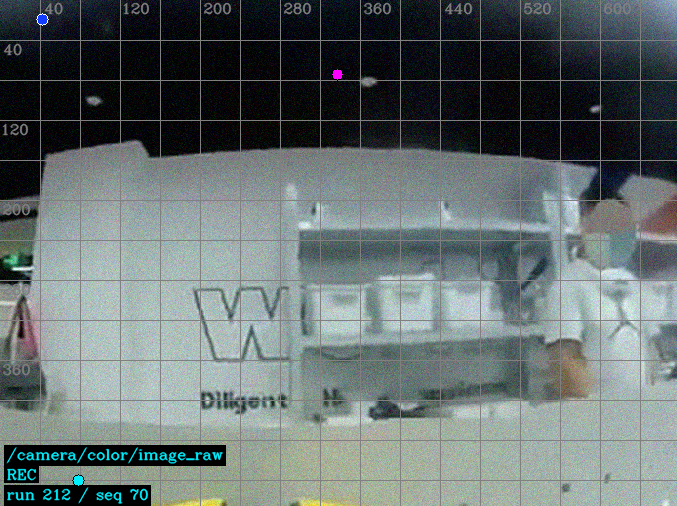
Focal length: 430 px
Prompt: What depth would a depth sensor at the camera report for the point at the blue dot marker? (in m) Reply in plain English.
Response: From where the picture was taken, the point at the blue dot marker is about 1.57 m away.

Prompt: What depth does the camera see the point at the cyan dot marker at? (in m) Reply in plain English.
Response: The estimated depth of the point at the cyan dot marker from the camera is 0.13 m.

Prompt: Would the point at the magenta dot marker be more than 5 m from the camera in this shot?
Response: No

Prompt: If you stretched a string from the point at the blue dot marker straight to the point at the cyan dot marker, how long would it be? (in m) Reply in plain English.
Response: The vector from the point at the blue dot marker to the point at the cyan dot marker has a length of 2.35 m.

